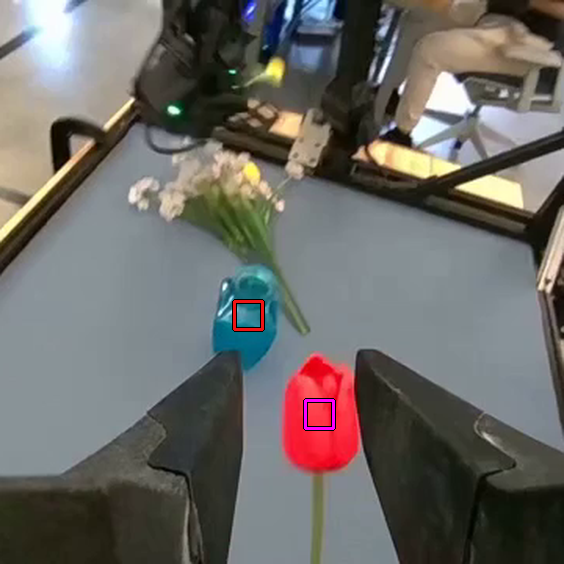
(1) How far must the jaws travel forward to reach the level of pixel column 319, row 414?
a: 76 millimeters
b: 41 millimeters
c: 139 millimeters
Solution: a
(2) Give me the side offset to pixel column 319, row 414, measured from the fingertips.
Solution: 16 millimeters right.
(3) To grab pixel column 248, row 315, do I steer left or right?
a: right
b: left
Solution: b
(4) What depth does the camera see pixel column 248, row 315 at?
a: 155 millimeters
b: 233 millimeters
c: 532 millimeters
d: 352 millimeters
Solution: c
